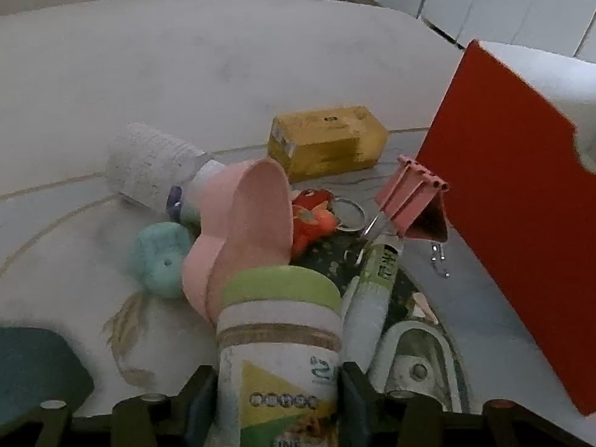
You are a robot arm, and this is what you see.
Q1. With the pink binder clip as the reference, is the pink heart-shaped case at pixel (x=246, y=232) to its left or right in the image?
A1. left

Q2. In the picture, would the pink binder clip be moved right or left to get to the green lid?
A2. left

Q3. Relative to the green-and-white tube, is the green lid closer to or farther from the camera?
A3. closer

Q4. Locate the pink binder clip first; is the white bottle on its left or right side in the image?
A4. left

